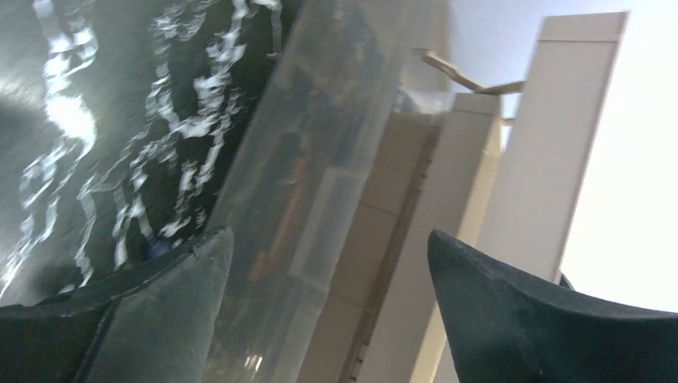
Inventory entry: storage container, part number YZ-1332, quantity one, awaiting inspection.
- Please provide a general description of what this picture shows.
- Two black gripper fingers extend into a tilted view of a dark, white-veined surface, a transparent panel or container, and pale, box-like structures against a bright background.
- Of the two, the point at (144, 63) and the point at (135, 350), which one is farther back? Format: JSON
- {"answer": "point at (144, 63)"}
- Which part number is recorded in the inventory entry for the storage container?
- YZ-1332
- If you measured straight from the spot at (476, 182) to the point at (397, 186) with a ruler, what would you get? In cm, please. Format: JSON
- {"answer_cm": 8.3}
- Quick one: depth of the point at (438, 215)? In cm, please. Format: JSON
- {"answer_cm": 33.4}
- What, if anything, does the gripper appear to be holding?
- Nothing, as far as is visible
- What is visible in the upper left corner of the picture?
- A dark, marble-like surface with white veins
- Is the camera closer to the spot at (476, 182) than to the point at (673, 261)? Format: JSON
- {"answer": true}
